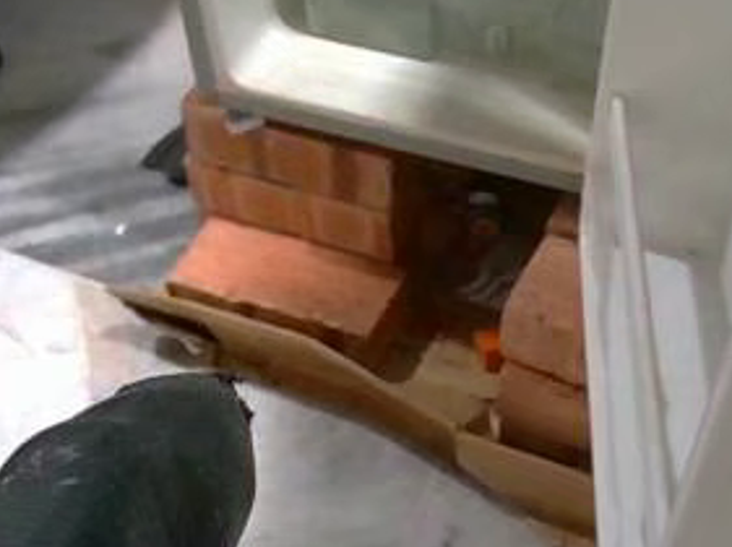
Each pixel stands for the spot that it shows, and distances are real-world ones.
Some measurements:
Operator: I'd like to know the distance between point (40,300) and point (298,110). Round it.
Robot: roughly 35 cm
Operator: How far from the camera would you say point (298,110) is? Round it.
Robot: roughly 89 cm
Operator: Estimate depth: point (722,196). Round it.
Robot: roughly 58 cm
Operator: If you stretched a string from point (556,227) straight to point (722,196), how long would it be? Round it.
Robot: roughly 27 cm
